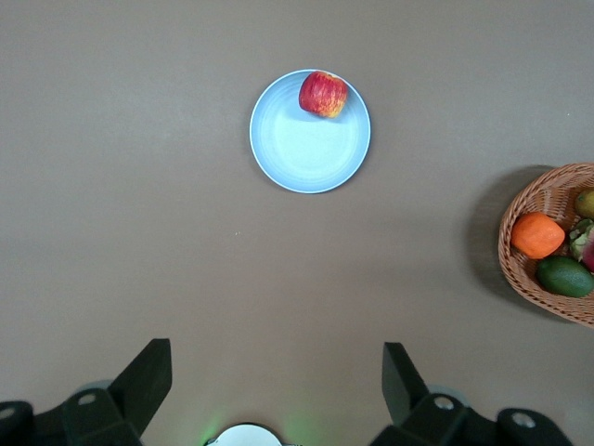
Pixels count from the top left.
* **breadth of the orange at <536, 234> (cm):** 7
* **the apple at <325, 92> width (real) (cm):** 7
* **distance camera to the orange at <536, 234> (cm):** 56
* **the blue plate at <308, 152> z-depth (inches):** 24
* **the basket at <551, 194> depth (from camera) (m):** 0.60
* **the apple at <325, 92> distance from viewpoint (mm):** 531
